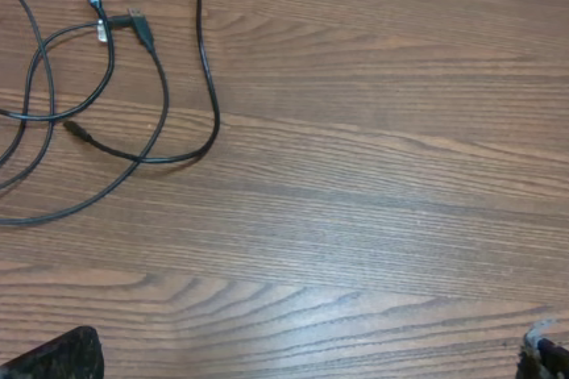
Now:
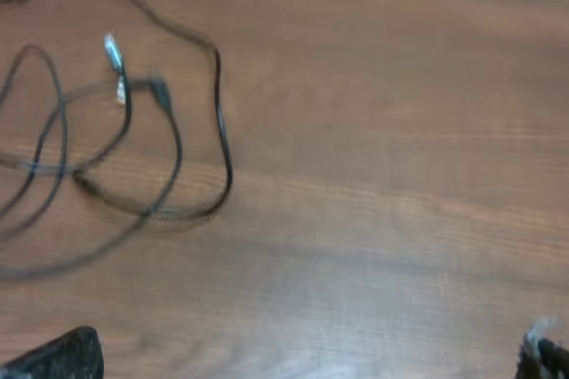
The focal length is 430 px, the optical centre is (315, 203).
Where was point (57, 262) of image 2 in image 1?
[59, 205]
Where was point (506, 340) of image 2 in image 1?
[479, 272]
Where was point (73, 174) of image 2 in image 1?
[64, 122]
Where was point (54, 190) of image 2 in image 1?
[48, 138]
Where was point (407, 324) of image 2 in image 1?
[386, 255]
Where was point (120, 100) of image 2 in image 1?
[103, 40]
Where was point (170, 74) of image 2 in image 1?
[150, 7]
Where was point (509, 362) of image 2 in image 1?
[476, 287]
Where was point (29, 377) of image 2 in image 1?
on the gripper
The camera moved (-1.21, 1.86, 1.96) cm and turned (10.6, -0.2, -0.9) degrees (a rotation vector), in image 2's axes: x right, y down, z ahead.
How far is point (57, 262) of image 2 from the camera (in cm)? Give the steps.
Same point in image 1: (59, 205)
Lens distortion: small
Without the rotation = (59, 205) rotated by (-10.6, 0.2, 0.9) degrees = (56, 281)
Parallax in y = 281 - 262 = 19 px
Pixels from centre = 281 - 203 = 78 px
Depth = (focal length * move down - pixels from centre * move ahead) / parallax = (430 * 1.86 - 78 * 1.96) / 19 = (799.8 - 152.88) / 19 = 646.92 / 19 = 34.0 cm
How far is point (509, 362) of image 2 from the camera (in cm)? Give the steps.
Same point in image 1: (476, 287)
Lens distortion: small
Without the rotation = (476, 287) rotated by (-10.6, 0.2, 0.9) degrees = (485, 377)
Parallax in x = 485 - 509 = -24 px
Pixels from centre = 485 - 315 = 170 px
Depth = (focal length * move right - pixels from centre * move ahead) / parallax = (430 * (-1.21) - 170 * 1.96) / (-24) = (-520.3 - 333.2) / (-24) = -853.5 / (-24) = 35.6 cm
